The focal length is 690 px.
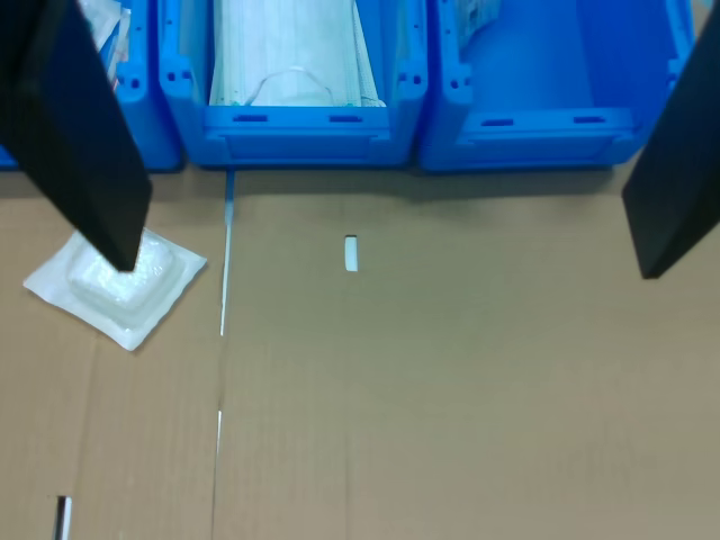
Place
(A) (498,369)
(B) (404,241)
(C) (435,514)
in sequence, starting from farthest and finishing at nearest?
1. (B) (404,241)
2. (A) (498,369)
3. (C) (435,514)

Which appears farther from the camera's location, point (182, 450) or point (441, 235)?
point (441, 235)

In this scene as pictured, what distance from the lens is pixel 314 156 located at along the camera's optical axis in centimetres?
46.8

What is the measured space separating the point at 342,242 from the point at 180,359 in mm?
129

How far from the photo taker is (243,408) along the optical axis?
1.351ft

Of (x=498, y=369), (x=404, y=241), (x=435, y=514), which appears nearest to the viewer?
(x=435, y=514)

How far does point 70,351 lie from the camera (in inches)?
16.60

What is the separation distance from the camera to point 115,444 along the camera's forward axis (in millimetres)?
398

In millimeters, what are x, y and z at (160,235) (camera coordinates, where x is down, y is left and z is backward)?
(-22, 134, -460)

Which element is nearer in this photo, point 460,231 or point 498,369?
point 498,369

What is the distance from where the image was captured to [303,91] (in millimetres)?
477

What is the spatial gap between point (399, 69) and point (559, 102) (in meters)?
0.180

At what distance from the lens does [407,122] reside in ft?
1.396

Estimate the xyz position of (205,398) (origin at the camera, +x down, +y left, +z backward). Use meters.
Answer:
(0.077, 0.093, -0.413)

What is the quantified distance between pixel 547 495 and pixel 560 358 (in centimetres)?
8.5

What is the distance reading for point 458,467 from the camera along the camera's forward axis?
1.326 ft

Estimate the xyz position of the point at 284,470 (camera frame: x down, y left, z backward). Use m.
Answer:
(0.115, 0.045, -0.397)

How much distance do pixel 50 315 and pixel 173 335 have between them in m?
0.077

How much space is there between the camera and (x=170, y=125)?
17.07 inches

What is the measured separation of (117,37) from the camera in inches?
19.86

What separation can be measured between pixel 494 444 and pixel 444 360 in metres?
0.058

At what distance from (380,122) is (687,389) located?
254 millimetres
